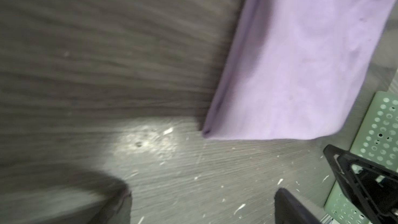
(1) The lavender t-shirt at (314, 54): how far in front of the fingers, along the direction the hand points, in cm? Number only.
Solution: 5.6
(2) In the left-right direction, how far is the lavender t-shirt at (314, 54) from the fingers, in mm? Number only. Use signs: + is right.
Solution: +76
